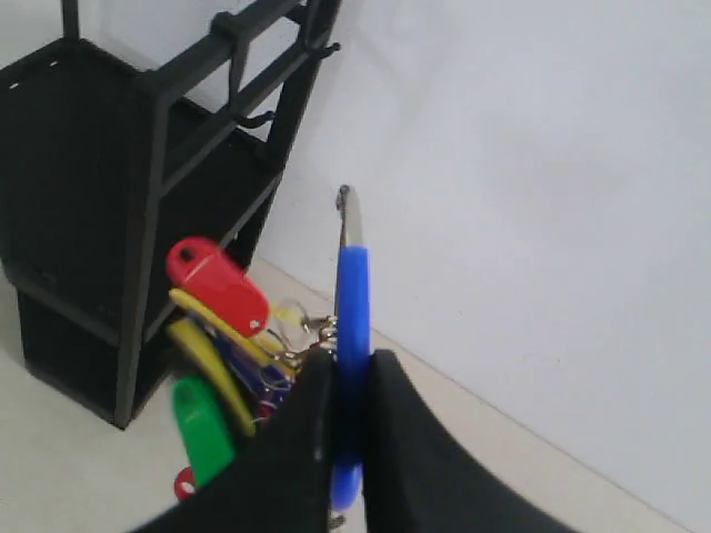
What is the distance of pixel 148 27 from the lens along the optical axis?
1.675ft

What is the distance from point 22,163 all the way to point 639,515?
2.321 ft

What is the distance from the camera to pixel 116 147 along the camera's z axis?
1.515 ft

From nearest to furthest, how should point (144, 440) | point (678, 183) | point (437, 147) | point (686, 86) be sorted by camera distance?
point (686, 86) → point (678, 183) → point (437, 147) → point (144, 440)

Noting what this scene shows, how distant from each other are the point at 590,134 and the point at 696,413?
0.995 feet

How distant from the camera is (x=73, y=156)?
0.443 m

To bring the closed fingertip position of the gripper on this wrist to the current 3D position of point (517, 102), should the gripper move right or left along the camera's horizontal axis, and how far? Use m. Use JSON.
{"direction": "right", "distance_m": 0.120}

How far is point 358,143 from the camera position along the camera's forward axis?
1.601 feet

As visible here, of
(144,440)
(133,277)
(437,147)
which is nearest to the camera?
(133,277)

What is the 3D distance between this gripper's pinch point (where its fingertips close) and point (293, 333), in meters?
0.494

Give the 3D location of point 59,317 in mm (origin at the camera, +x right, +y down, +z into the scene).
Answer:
(-273, 68, 513)

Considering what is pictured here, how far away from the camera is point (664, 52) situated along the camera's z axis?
34.3 cm

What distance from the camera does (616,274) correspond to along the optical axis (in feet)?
1.499

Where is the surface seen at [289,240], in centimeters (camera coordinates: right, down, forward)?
(-7.2, -0.3, 61.3)

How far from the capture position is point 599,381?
1.773ft

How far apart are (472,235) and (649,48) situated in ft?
0.673

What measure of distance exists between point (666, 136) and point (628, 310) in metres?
0.167

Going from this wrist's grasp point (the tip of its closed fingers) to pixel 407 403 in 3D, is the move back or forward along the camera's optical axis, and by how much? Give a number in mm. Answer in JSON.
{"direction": "back", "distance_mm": 28}

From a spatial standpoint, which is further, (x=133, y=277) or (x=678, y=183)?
(x=678, y=183)

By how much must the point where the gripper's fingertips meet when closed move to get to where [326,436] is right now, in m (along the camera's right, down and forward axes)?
(-0.004, -0.003, -0.037)

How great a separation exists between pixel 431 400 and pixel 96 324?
1.257 ft

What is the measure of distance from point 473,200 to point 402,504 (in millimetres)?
424

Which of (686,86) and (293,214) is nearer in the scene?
(686,86)

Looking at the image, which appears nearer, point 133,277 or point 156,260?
point 133,277

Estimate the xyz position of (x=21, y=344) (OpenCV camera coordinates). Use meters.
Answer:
(-0.307, 0.094, 0.511)

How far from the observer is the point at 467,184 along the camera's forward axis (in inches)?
18.31

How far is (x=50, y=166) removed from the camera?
43.0 centimetres
